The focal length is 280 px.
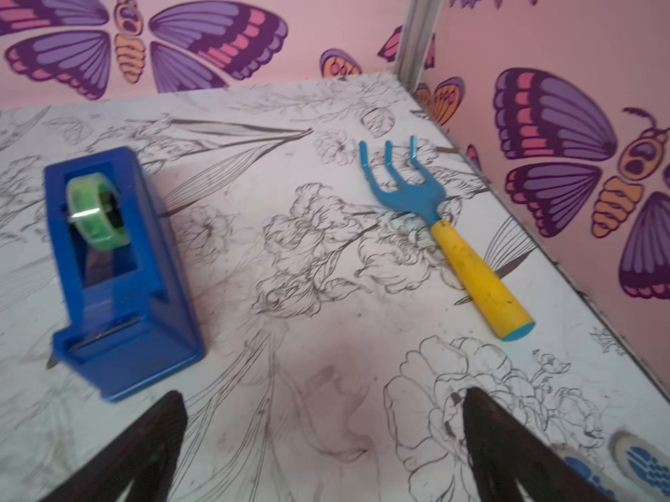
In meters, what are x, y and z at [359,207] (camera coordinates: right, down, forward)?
(0.023, -0.040, 0.280)

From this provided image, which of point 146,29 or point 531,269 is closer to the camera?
point 531,269

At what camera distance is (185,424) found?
0.097 meters

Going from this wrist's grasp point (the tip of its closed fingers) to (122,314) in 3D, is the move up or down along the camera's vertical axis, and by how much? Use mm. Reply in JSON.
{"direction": "up", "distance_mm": 19}

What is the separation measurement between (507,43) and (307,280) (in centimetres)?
33.1

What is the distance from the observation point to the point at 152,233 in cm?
18.2

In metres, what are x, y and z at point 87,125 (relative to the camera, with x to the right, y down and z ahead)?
(-0.296, -0.140, 0.322)

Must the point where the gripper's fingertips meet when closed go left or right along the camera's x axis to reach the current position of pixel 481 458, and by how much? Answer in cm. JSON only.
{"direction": "right", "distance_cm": 4.8}

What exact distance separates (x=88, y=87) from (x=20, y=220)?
0.221 m

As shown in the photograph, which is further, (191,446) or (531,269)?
(531,269)

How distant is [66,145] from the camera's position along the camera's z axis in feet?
0.984

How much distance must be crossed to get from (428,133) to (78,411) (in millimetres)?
404

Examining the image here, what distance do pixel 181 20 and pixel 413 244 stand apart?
1.269 feet

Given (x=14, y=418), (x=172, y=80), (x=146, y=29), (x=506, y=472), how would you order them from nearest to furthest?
(x=506, y=472) → (x=14, y=418) → (x=146, y=29) → (x=172, y=80)

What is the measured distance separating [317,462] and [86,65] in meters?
0.492

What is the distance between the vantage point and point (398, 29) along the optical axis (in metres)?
0.434

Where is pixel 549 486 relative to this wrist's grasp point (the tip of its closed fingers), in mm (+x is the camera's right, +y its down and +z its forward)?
(50, -2, -32)

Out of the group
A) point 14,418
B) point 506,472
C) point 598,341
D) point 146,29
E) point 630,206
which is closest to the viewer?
point 506,472

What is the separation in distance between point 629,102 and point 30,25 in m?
0.606

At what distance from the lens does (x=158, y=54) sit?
1.182 feet

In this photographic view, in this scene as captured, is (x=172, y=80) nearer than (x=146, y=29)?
No

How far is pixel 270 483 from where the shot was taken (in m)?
0.159

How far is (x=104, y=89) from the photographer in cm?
36.8

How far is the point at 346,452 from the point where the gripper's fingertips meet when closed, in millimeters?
97

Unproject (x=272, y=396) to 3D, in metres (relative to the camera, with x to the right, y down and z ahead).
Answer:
(-0.041, 0.088, 0.183)

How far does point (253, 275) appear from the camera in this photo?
229 millimetres

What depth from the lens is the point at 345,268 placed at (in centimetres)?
24.0
